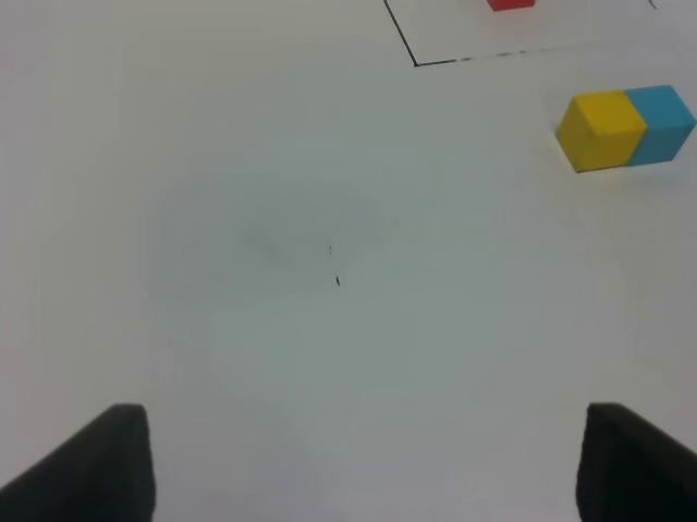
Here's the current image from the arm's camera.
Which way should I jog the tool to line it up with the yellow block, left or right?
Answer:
right
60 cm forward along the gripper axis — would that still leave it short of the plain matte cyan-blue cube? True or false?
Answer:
False
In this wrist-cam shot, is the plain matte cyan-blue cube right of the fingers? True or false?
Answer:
True
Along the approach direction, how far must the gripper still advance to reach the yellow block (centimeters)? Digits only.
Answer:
34.0
